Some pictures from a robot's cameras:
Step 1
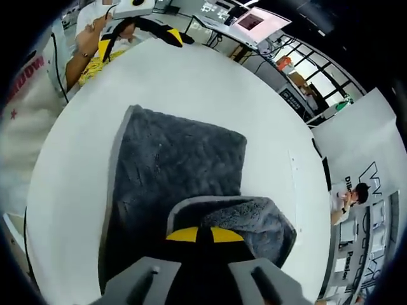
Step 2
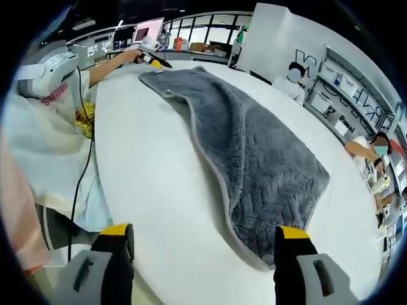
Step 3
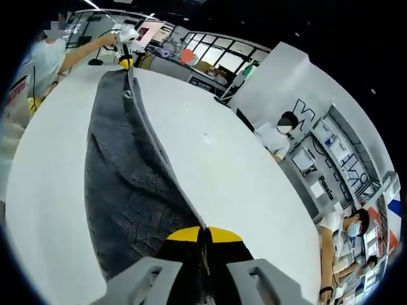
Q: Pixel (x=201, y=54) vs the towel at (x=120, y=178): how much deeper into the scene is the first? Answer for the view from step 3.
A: 3.767 m
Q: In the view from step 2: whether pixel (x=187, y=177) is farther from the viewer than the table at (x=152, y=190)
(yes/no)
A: yes
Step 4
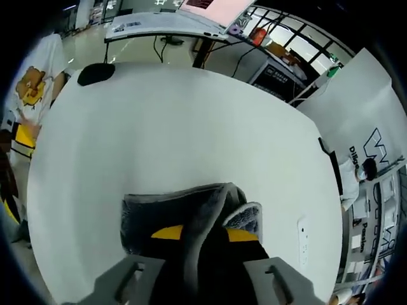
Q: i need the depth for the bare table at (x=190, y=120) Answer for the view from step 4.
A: 0.230 m
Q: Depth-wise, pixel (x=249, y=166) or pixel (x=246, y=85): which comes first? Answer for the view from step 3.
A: pixel (x=249, y=166)
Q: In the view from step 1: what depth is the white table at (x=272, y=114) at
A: 0.433 m
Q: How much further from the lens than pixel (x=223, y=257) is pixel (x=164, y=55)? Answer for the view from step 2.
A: 1.469 m
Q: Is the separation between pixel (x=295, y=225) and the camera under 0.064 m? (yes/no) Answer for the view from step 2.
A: no
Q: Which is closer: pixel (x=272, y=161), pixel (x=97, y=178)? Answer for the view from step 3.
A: pixel (x=97, y=178)
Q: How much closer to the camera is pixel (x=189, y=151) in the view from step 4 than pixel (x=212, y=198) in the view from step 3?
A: 0.086 m
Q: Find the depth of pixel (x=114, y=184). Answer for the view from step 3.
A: 0.174 m
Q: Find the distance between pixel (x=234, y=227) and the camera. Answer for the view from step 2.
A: 0.125 m
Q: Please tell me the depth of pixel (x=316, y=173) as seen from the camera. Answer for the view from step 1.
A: 0.516 m
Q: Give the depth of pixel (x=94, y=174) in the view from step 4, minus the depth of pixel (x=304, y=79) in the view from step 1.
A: -1.576 m
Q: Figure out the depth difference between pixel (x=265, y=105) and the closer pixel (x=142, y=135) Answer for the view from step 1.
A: 0.287 m
